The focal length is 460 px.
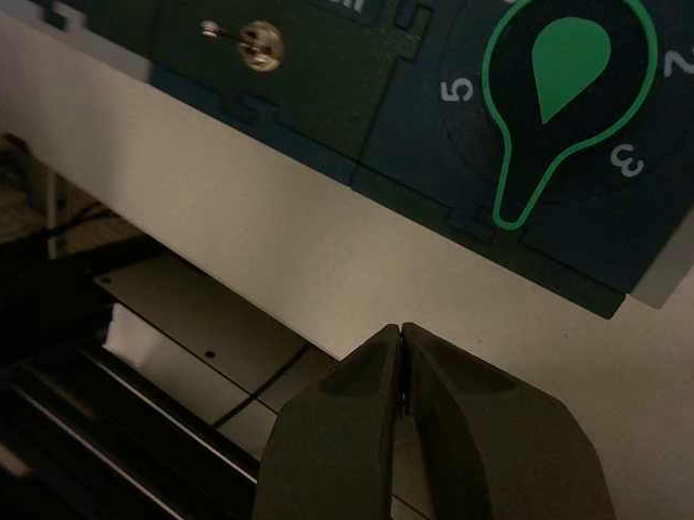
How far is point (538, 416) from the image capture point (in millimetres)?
77

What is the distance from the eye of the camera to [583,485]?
0.221ft

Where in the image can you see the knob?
(558, 64)

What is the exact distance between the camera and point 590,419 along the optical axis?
0.238 m

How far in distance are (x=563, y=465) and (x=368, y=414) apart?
1.27 inches

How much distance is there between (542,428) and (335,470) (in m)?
0.034

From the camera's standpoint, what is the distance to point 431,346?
11.6 centimetres

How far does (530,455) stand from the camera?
69mm

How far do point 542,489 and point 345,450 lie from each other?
0.100 ft

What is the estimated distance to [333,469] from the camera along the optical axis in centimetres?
7.0

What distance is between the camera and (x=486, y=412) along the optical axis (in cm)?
8.0

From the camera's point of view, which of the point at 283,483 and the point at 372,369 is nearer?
the point at 283,483

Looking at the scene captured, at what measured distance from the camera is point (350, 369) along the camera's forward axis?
0.102 metres

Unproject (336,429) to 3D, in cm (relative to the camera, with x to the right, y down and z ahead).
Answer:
(-0.2, 2.8, 7.6)

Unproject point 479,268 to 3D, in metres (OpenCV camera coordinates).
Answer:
(0.071, 0.004, 0.243)

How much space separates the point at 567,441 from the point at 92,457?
36.4cm
